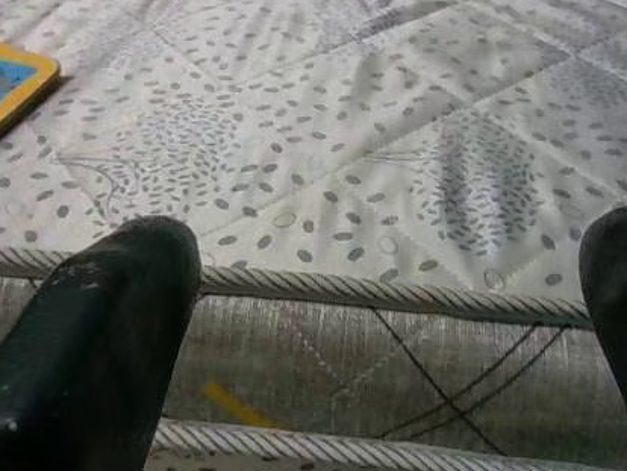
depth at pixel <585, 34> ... 0.404 m
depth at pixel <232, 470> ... 0.292 m
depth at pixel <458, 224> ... 0.279 m
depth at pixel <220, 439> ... 0.277 m
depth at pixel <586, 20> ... 0.419 m
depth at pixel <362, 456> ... 0.267 m
